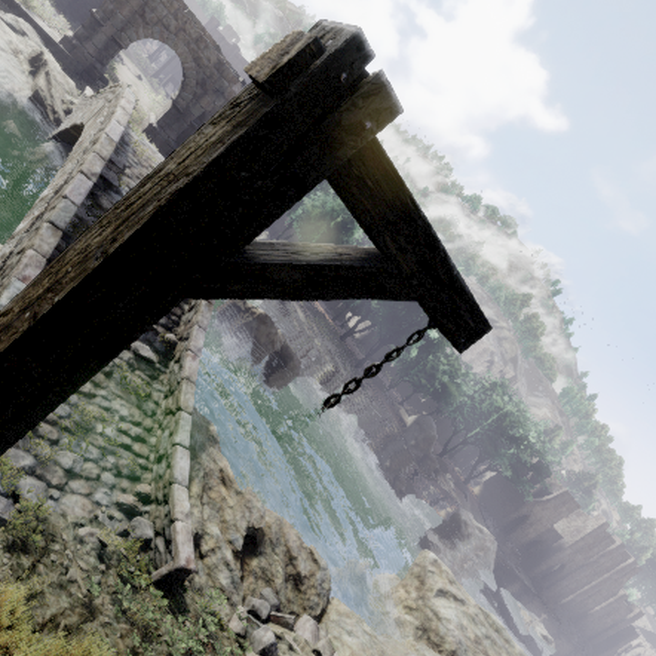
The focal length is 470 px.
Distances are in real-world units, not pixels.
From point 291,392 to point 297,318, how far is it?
417 inches

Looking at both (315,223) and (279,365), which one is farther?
(315,223)

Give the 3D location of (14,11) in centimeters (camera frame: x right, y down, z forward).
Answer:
(-1436, -1447, 1885)

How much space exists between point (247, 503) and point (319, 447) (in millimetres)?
16271

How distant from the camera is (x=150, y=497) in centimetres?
817

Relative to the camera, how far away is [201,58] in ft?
77.0

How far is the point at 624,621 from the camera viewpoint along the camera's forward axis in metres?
80.0

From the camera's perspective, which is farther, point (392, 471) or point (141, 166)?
point (392, 471)

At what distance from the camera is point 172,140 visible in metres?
25.0

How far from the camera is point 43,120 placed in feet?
53.2

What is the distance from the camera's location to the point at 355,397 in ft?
131

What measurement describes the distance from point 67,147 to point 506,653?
76.0ft

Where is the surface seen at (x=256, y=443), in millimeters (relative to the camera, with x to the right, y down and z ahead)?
(-2820, 4231, 18140)

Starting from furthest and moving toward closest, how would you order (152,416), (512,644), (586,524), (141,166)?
(586,524), (512,644), (141,166), (152,416)

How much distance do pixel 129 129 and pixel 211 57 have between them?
1456 cm

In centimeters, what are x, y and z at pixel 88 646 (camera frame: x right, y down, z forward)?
(-264, 343, 527)

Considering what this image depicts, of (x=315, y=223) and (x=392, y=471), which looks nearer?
(x=315, y=223)

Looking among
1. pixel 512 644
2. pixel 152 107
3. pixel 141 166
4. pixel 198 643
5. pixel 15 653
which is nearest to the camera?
pixel 15 653

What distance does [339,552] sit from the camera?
2019cm

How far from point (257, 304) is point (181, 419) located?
2101 cm

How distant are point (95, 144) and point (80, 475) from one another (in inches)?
259

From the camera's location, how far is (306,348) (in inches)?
1354

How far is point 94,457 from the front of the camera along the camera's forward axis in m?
7.60
